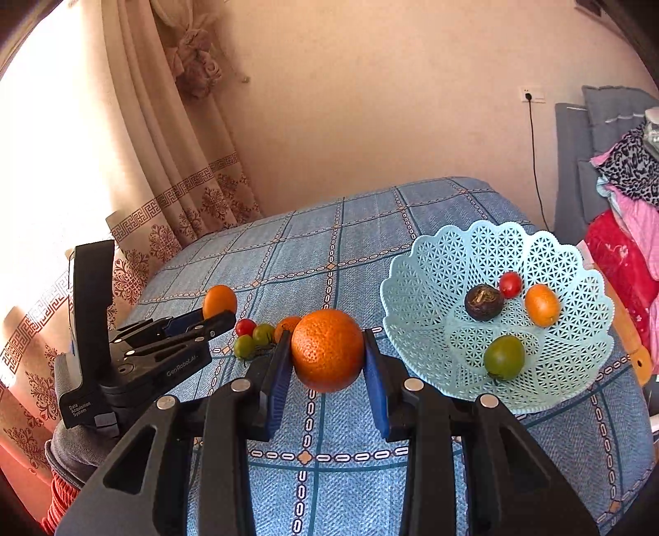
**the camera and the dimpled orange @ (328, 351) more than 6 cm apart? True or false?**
true

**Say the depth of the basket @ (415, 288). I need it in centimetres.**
about 23.8 cm

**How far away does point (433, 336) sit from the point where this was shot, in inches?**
about 8.2 in

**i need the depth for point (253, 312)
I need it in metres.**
about 0.346 m

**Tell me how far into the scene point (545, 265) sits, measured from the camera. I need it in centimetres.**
about 19.5 cm

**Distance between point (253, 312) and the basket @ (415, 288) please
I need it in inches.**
about 8.8 in

